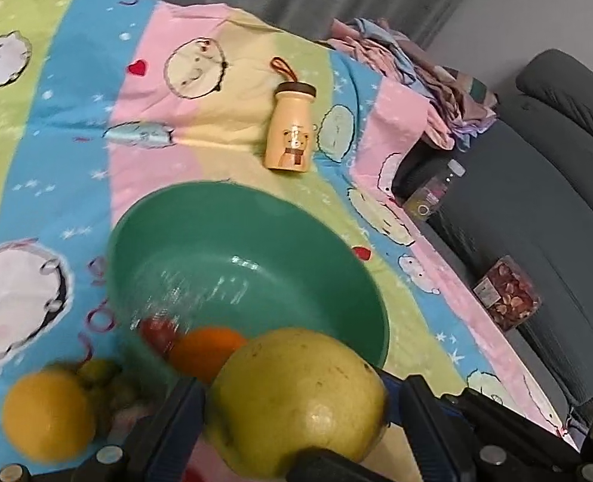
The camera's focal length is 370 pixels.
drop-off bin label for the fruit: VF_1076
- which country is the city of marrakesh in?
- marrakesh is in morocco.
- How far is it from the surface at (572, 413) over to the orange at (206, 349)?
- about 817 mm
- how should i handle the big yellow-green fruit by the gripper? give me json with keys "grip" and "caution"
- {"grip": "hold it firmly but gently around its widest part", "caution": "don't squeeze hard enough to bruise it, and lower it slowly so it doesn't roll away"}
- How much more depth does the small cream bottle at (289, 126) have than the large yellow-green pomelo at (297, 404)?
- about 437 mm
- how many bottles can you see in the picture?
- there are two bottles in view.
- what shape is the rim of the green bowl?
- the rim of the bowl is round.
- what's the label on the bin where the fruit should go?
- the fruit should go in the bin labelled VF_1076.
